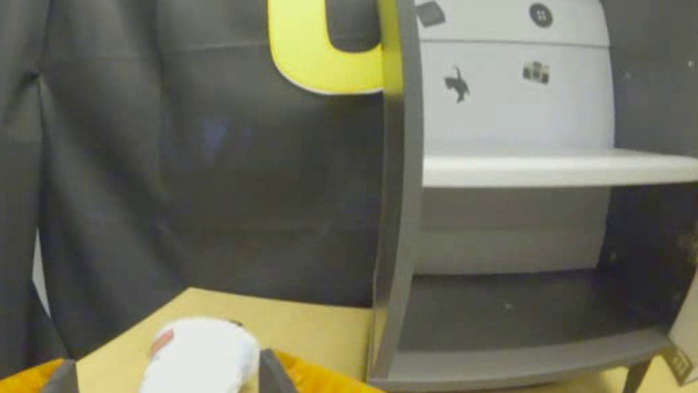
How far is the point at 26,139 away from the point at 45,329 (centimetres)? 54.2 centimetres
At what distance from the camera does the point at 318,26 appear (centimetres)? 76.2 centimetres
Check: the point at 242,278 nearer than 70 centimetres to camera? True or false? false
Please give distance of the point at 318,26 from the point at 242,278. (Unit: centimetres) 58.7 centimetres
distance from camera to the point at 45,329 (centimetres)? 82.2 centimetres
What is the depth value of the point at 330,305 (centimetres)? 85.7 centimetres
